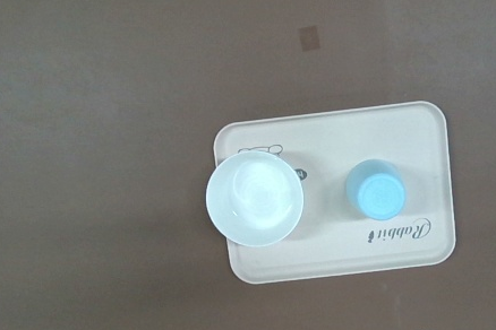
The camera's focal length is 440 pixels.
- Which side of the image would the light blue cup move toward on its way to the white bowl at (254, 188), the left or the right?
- left
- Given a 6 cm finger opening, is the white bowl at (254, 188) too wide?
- yep
